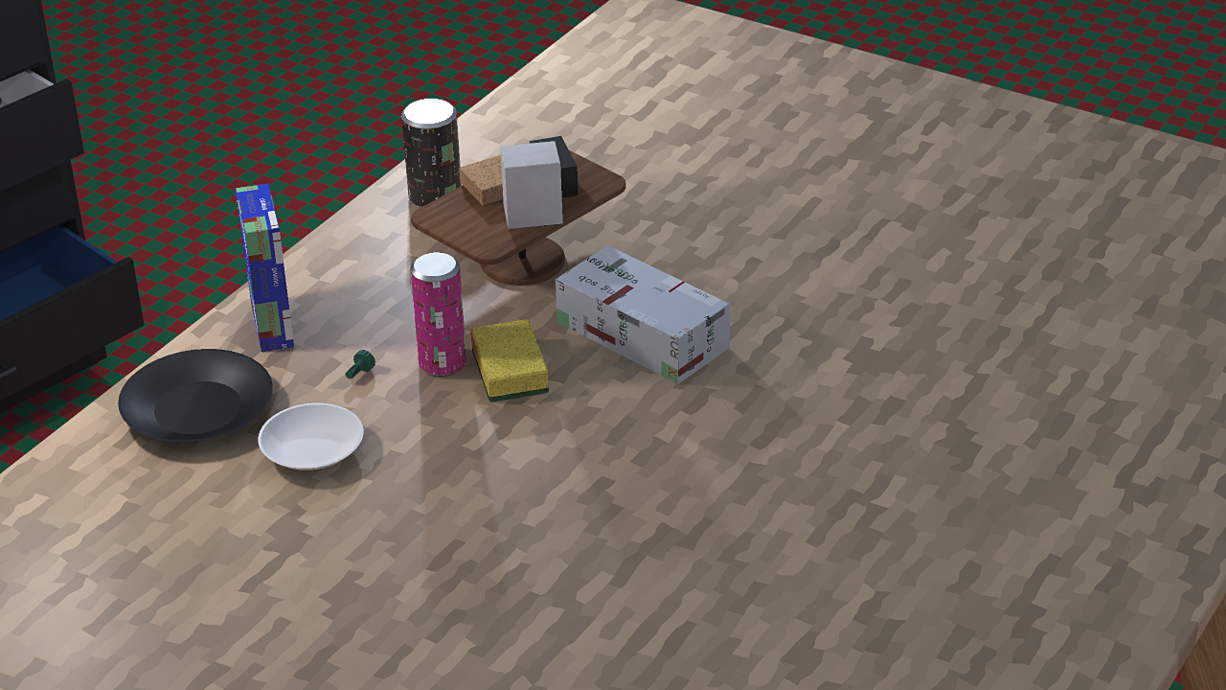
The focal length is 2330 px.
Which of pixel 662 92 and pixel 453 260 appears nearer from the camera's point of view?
pixel 453 260

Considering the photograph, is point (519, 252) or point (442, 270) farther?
point (519, 252)

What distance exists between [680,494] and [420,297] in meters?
0.362

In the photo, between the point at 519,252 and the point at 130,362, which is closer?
the point at 519,252

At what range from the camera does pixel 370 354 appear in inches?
100.93

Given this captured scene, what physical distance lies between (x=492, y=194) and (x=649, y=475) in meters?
0.440

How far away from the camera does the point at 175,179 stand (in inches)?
176.33

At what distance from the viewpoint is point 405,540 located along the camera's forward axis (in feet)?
7.691

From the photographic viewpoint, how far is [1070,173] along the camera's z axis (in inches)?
113.14

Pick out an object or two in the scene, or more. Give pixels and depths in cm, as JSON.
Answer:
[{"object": "box", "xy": [264, 267], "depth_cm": 254.4}]

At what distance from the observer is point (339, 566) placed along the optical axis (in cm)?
231.3

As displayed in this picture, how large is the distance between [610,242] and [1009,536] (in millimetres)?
672

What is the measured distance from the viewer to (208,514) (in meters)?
2.383

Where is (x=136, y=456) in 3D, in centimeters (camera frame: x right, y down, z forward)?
(-50.4, 11.8, 246.1)

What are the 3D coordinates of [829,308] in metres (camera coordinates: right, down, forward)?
(0.247, -0.042, 2.654)

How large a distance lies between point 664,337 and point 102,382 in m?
1.708

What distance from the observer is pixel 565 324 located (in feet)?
8.635

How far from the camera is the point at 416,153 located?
279.0 centimetres
